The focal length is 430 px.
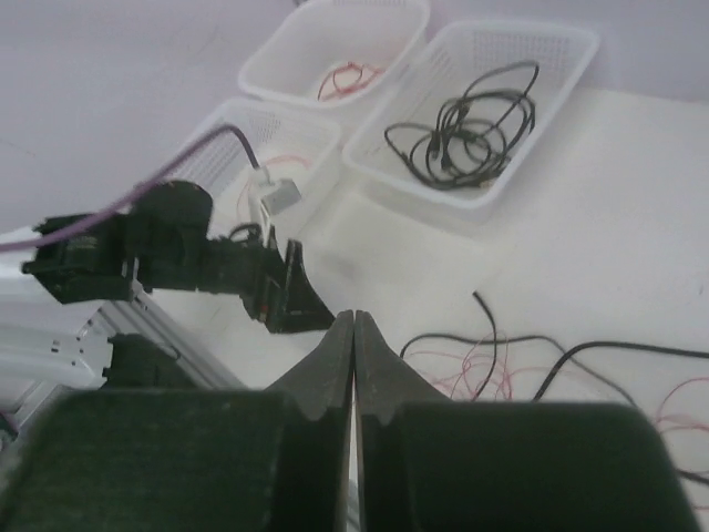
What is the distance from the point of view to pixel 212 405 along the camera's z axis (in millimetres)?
34

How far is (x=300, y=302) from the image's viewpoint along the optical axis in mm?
461

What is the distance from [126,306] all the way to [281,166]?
414 mm

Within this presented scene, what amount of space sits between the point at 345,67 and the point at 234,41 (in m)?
0.24

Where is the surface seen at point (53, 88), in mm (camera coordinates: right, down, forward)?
(-481, -293, 681)

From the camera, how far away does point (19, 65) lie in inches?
25.30

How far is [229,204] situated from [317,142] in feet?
0.76

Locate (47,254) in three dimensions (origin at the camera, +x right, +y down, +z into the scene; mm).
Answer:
(-275, -16, 382)

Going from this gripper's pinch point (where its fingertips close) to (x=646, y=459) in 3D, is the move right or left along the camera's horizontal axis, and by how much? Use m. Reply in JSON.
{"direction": "right", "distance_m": 0.022}

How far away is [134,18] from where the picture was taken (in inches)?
28.63

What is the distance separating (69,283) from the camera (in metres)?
0.39

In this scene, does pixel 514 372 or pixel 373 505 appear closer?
pixel 373 505

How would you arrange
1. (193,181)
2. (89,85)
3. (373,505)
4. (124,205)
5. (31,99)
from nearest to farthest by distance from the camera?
(373,505), (124,205), (31,99), (89,85), (193,181)

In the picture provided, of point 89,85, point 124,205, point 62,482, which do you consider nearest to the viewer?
point 62,482

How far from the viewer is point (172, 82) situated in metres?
0.81

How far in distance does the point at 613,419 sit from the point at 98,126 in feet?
2.93

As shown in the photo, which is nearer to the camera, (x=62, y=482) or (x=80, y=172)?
(x=62, y=482)

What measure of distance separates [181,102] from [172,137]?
7.0 cm

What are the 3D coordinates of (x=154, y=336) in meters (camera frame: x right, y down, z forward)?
(-0.366, 0.117, 0.782)

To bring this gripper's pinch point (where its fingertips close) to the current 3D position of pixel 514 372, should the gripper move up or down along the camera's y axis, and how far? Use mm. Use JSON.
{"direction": "down", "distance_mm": 105}

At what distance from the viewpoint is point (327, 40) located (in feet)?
3.04

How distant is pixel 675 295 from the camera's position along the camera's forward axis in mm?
501

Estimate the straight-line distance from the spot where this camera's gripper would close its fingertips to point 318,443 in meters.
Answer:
0.10

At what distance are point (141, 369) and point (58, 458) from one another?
24.65 inches

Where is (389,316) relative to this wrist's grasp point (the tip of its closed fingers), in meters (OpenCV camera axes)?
(0.050, 0.047, 0.475)

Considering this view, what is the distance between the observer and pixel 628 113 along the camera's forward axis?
25.36 inches

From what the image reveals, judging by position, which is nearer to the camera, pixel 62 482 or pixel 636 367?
pixel 62 482
